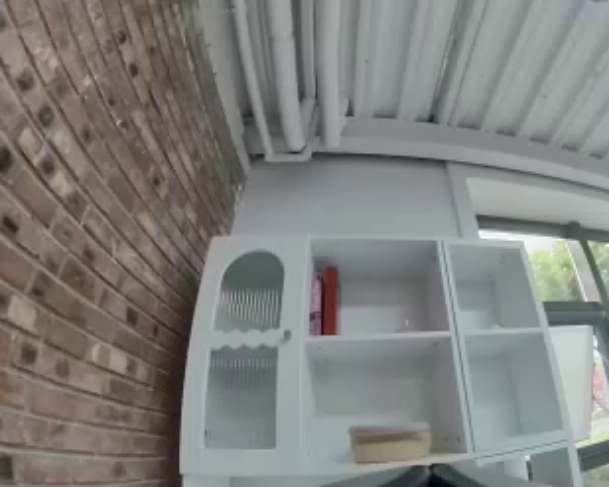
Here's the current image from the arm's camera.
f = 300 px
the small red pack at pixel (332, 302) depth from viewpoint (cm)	87.1
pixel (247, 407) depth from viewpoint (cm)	65.8
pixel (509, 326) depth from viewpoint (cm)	81.6
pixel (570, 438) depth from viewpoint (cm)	41.8
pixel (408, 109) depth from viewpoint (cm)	157.7
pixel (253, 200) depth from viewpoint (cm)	153.4
